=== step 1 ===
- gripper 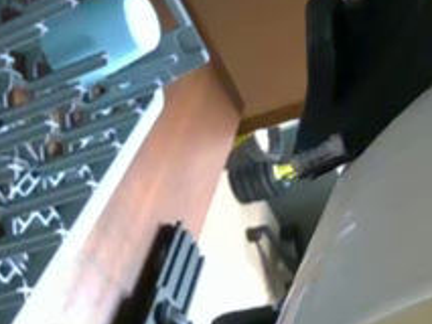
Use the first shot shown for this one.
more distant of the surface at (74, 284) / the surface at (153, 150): The surface at (153, 150)
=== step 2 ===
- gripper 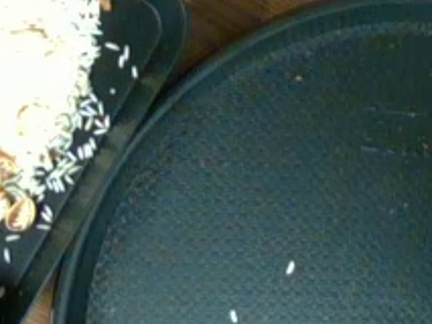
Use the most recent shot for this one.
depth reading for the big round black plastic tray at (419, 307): 35.4 cm
